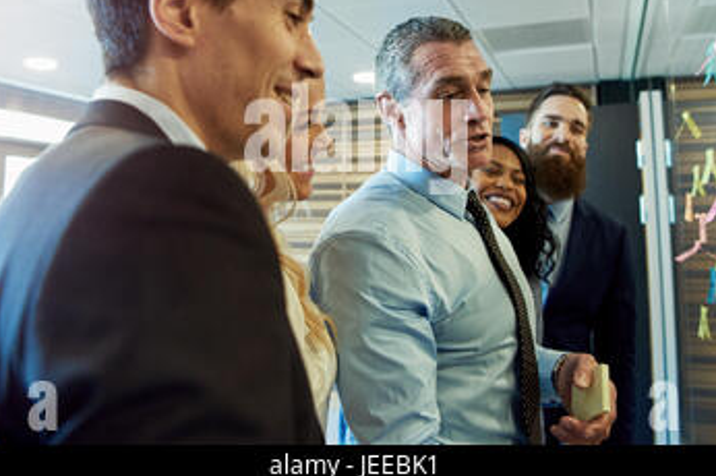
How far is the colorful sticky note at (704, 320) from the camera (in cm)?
121.5
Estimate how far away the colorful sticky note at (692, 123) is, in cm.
119.3
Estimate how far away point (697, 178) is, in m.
1.192
